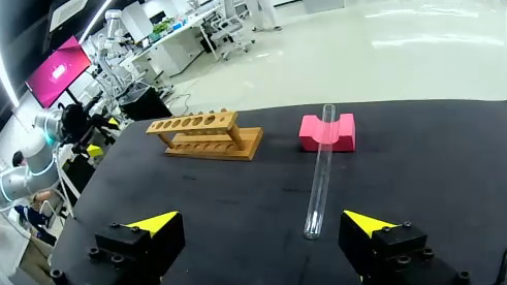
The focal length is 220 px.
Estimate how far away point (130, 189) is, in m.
0.447
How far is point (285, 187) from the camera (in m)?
0.308
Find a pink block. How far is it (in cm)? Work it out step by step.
Location: (339, 134)
Edges: (299, 132), (354, 132)
Size in the image = 354 - 299 = 55 px
True size ≈ 8.0 cm
Distance = focal length * true size / size in the image = 220 * 8.0 / 55 = 32.0 cm
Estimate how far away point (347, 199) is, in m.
0.259
